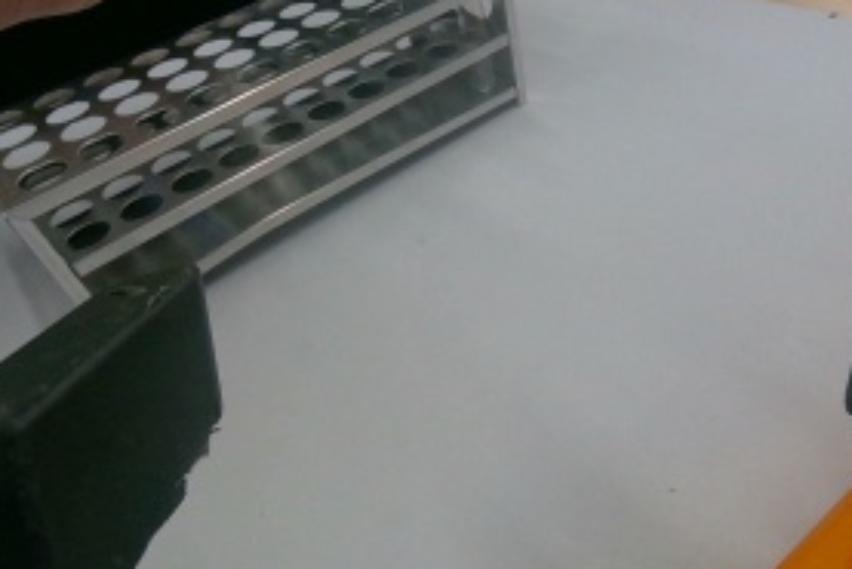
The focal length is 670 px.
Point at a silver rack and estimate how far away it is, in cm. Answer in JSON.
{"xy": [176, 201], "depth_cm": 27.9}
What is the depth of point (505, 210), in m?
0.306
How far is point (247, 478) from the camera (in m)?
0.224
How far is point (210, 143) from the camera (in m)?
0.305
